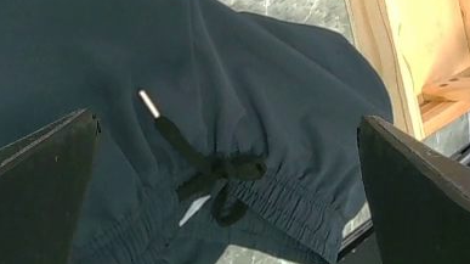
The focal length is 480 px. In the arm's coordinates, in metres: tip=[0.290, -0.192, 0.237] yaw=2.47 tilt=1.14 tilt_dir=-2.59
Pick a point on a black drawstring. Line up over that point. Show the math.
Black drawstring: at (241, 167)
Going straight down, the gripper lands at: (45, 127)
Error right in the image: about 0.123 m
Error up in the image: about -0.026 m
Image right, in the arm's axes = (cos(yaw), sin(yaw)) = (cos(2.47), sin(2.47)) = (-0.783, 0.622)
Image up, in the arm's axes = (-sin(yaw), cos(yaw)) = (-0.622, -0.783)
Move = error right * image right + error up * image up = 0.123 * (-0.783, 0.622) + (-0.026) * (-0.622, -0.783) = (-0.080, 0.097) m
Target = tip + move = (0.290, -0.192) + (-0.080, 0.097) = (0.210, -0.095) m
Distance to move = sqrt((-0.080)^2 + 0.097^2) = 0.126 m
Lined up to begin with (within 0.02 m)? 0.126 >= 0.02, so no
